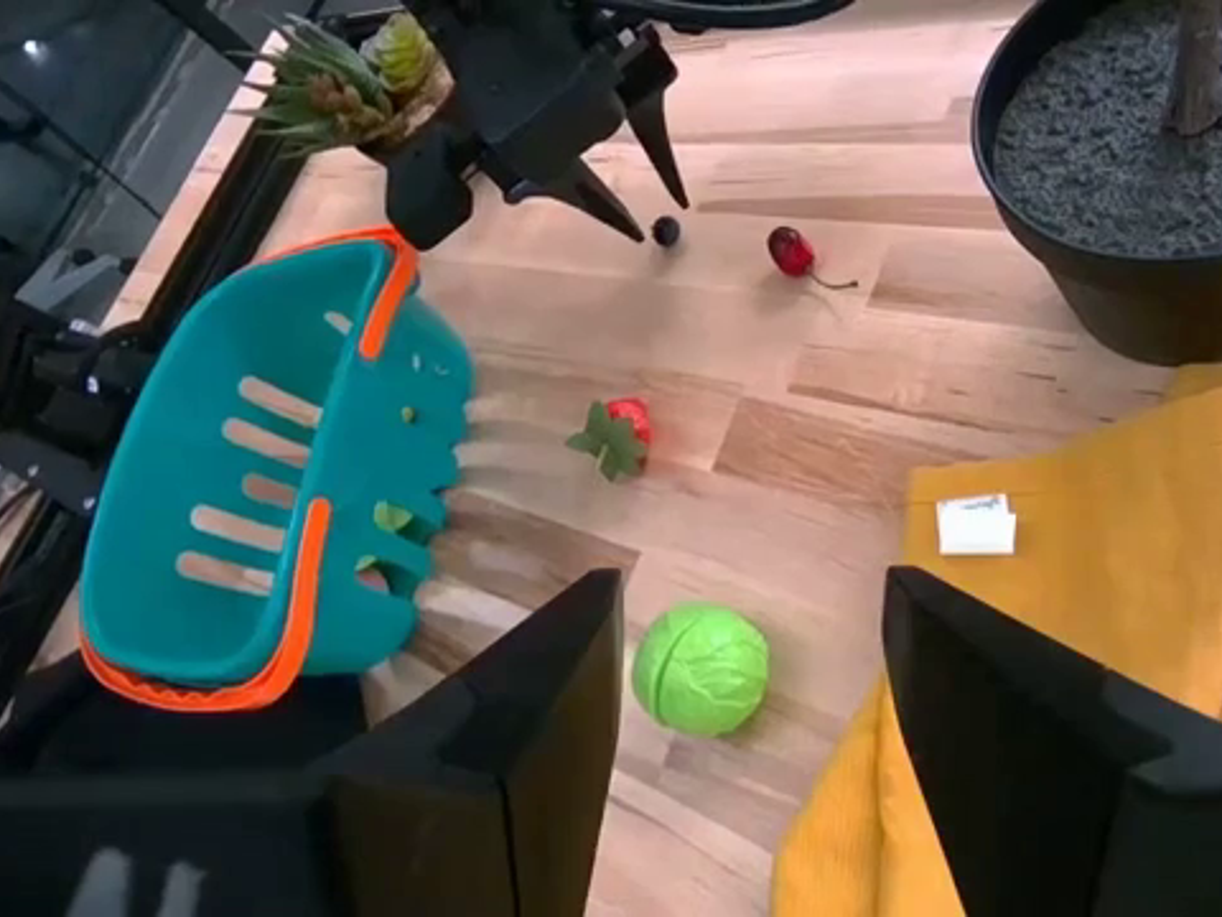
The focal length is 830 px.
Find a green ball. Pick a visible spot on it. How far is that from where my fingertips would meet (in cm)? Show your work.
Where the fingertips would meet: at (767, 600), depth ≈ 10.9 cm
Green ball: at (701, 673), depth ≈ 29.7 cm
Forward = object depth - fingertip depth = 29.7 - 10.9 = 18.8 cm
Right of the fingertips ≈ -0.5 cm
Down from the fingertips ≈ 5.8 cm
Total distance = sqrt(forward^2 + right^2 + down^2) = sqrt(18.8^2 + (-0.5)^2 + 5.8^2) = 19.7 cm
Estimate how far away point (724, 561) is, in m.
0.35
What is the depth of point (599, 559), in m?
0.39
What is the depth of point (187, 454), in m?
0.44
